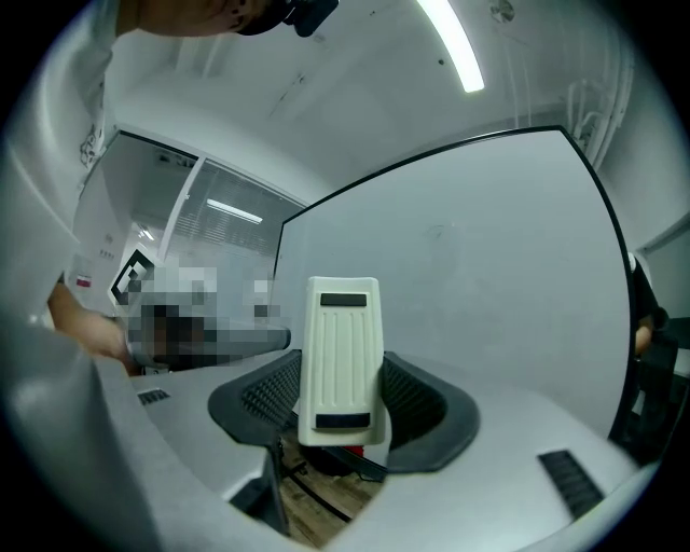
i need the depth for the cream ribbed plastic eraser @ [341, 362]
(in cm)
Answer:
9 cm.
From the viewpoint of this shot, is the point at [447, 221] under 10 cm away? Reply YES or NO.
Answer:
NO.
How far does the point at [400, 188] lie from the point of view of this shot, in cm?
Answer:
43 cm.
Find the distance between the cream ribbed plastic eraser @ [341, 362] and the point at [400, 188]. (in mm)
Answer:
487 mm.
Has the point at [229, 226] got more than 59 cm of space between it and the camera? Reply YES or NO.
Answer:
YES.
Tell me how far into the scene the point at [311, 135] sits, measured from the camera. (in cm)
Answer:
184 cm.
